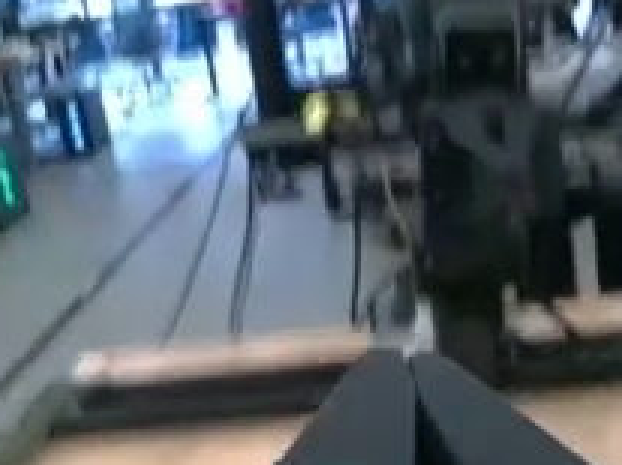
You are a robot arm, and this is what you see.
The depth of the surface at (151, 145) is 5374 millimetres.
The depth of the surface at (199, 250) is 4123 millimetres.
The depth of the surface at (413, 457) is 80 millimetres.
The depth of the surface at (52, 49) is 5246 millimetres.
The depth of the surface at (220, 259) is 3978 millimetres.
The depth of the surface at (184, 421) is 793 millimetres.
